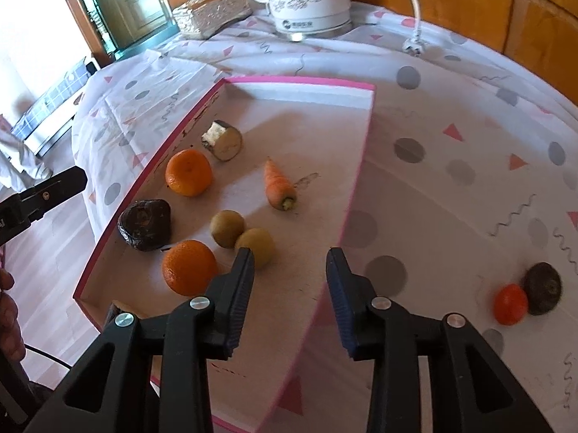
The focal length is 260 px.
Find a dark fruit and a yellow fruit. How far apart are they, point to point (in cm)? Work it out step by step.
Dark fruit: at (143, 225), depth: about 18.0 cm
Yellow fruit: at (257, 240), depth: about 16.0 cm
Difference across the image: about 9.6 cm
Depth difference = 18.0 - 16.0 = 2.0 cm
Straight-line distance = sqrt(difference across the image^2 + depth difference^2) = sqrt(9.6^2 + 2.0^2) = 9.8 cm
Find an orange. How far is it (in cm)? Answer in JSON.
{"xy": [189, 266], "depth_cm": 14.5}
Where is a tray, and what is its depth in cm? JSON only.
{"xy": [310, 123], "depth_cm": 24.8}
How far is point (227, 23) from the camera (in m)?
0.52
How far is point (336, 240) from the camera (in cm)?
17.4
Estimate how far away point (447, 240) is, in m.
0.16
